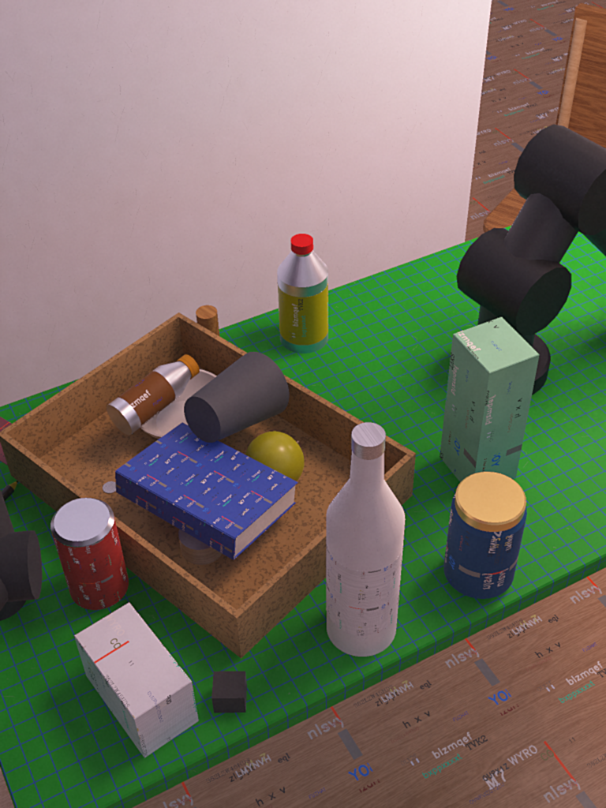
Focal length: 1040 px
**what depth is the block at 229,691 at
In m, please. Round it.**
1.0 metres

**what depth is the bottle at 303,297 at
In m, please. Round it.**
1.4 metres

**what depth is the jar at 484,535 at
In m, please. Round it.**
1.1 metres

